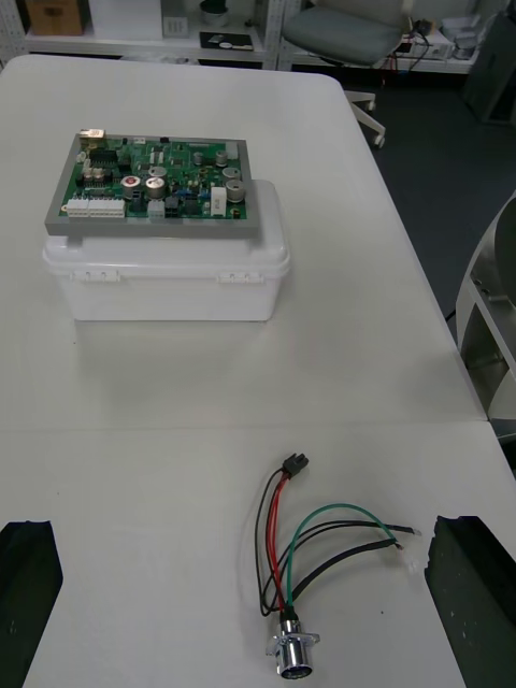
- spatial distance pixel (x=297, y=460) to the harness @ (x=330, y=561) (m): 0.09
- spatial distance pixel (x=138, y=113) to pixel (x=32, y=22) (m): 2.14
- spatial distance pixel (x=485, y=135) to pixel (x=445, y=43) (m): 0.66
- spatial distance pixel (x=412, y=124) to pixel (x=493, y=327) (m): 2.43
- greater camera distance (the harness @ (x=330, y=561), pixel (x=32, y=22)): pixel (x=32, y=22)
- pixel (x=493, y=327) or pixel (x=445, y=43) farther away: pixel (x=445, y=43)
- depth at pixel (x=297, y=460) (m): 0.40
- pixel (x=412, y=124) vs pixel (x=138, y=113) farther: pixel (x=412, y=124)
